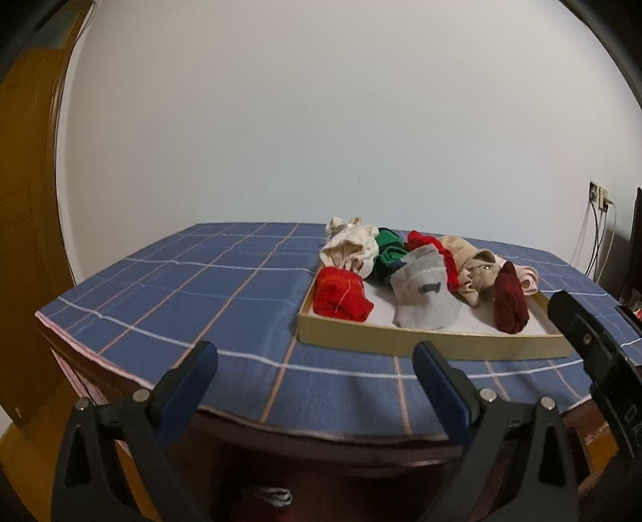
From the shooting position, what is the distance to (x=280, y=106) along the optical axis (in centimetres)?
44.6

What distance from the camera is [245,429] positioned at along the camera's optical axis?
0.365ft

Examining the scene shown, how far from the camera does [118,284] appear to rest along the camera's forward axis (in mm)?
258

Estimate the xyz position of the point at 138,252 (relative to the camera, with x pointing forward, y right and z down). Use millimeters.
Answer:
(383, -337, -39)

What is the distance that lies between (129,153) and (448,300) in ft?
2.680

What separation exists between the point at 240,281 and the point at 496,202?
588 mm

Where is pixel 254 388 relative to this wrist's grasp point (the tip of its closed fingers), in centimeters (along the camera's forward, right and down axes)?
(0.6, -3.6, 3.6)

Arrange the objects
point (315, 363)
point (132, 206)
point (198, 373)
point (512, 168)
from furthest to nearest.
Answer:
1. point (132, 206)
2. point (512, 168)
3. point (315, 363)
4. point (198, 373)

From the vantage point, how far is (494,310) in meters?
0.192

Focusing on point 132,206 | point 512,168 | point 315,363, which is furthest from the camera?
point 132,206

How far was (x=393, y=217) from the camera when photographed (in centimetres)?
52.9

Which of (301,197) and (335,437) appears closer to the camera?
(335,437)

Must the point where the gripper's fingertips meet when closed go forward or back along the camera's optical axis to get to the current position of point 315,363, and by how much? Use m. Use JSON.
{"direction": "forward", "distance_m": 0.030}

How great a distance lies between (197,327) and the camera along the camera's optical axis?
190mm

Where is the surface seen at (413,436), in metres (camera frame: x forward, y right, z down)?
(0.102, 0.053, 0.087)

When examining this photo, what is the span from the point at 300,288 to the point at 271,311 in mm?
55

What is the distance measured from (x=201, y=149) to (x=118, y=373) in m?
0.548

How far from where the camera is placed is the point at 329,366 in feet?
0.518

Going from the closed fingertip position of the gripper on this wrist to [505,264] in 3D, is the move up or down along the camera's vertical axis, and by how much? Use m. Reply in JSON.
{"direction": "up", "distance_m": 0.044}

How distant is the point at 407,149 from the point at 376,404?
50.3cm

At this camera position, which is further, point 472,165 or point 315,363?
point 472,165

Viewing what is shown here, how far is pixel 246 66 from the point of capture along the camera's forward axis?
396mm

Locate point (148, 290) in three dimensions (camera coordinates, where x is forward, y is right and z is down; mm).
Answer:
(247, -200, 21)

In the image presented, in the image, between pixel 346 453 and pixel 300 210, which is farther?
pixel 300 210

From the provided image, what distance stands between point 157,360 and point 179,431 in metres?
0.109

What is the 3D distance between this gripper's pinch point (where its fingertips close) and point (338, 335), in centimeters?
4.2

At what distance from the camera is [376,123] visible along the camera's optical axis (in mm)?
439
